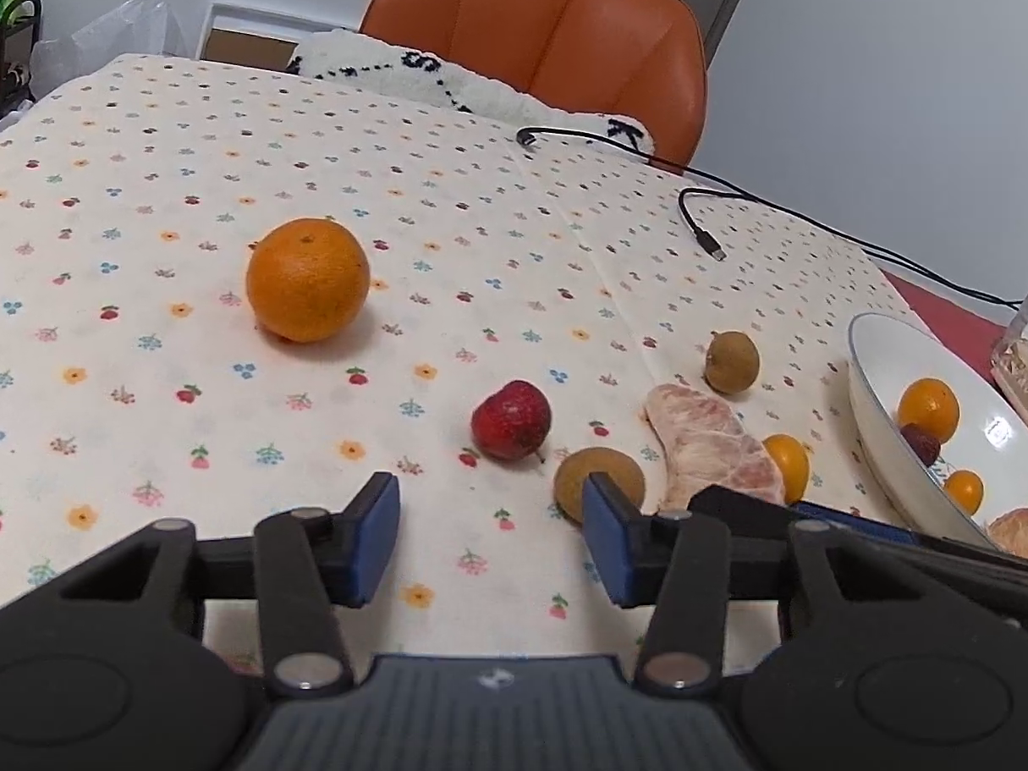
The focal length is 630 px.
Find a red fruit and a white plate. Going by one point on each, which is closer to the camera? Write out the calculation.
Red fruit: at (512, 422), depth ≈ 18.8 cm
White plate: at (893, 354), depth ≈ 33.0 cm
Comparison: 18.8 < 33.0
Answer: red fruit
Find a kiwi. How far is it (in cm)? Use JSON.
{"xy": [733, 357], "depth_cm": 26.4}
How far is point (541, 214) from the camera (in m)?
0.359
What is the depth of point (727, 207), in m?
0.519
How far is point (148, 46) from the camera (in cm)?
116.4
